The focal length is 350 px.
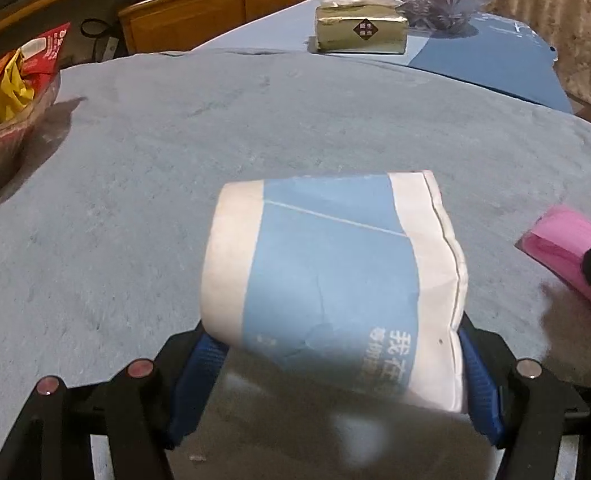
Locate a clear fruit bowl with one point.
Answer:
[445, 0]

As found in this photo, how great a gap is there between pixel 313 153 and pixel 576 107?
74.77 inches

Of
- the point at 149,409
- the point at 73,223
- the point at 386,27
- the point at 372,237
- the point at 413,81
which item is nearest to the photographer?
the point at 149,409

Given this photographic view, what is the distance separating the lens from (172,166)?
0.818ft

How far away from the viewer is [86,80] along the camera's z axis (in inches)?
18.30

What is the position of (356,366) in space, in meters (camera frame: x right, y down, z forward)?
(0.014, 0.030, 0.078)

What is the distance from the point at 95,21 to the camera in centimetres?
95.3

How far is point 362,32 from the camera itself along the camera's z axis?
0.365m

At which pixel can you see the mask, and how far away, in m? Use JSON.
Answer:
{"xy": [565, 243], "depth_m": 0.141}

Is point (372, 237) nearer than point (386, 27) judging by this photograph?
Yes

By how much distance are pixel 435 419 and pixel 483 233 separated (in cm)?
10.9

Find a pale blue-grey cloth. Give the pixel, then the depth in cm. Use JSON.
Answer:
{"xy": [277, 138], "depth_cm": 25.7}

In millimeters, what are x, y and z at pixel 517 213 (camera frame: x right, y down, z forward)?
(135, -14, 181)

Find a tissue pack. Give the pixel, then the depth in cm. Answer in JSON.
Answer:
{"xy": [361, 30], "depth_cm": 36.3}

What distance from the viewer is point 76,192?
244 millimetres

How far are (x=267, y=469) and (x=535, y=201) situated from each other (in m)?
0.214

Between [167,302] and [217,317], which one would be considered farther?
[167,302]

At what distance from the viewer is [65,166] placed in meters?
0.276

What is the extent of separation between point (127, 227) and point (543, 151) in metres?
0.314

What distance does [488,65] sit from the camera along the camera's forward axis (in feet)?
1.212

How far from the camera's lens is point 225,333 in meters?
0.086
